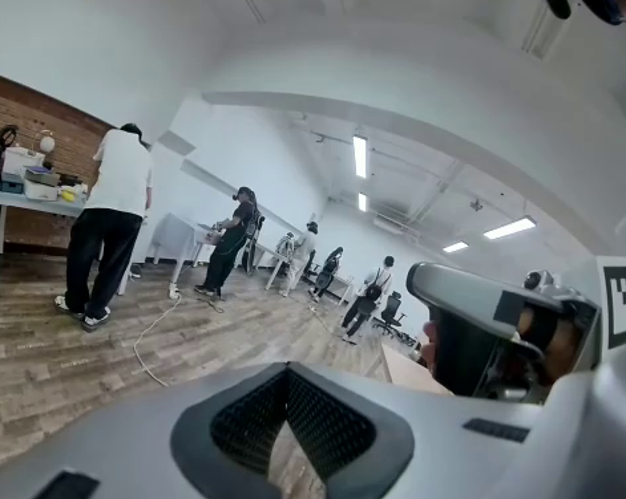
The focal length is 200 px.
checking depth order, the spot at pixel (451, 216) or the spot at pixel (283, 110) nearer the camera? spot at pixel (283, 110)
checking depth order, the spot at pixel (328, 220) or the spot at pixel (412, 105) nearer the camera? spot at pixel (412, 105)
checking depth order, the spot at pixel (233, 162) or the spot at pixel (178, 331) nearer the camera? spot at pixel (178, 331)
